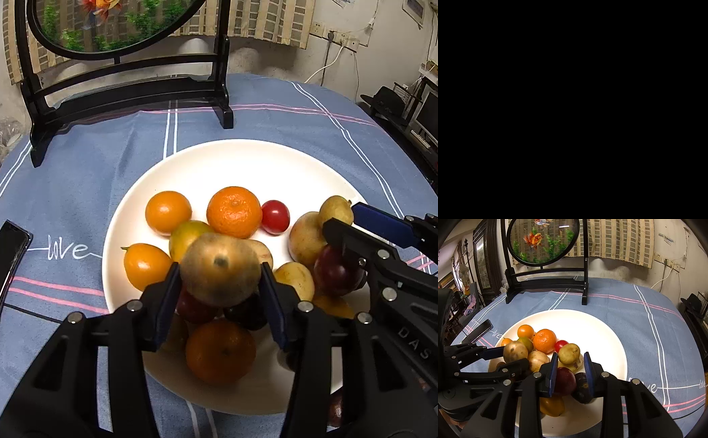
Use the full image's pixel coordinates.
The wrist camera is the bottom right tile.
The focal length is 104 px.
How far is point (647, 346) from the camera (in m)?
0.182
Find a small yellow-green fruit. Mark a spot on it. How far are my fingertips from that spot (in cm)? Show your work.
Where the fingertips would meet: at (572, 357), depth ≈ 12.9 cm
Small yellow-green fruit: at (569, 353), depth ≈ 14.3 cm
Ahead = object depth - fingertip depth = 14.3 - 12.9 = 1.4 cm
Right of the fingertips ≈ -0.4 cm
Down from the fingertips ≈ -0.2 cm
Distance = sqrt(ahead^2 + right^2 + down^2) = sqrt(1.4^2 + (-0.4)^2 + (-0.2)^2) = 1.5 cm
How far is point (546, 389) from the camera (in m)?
0.064
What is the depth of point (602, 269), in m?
0.816
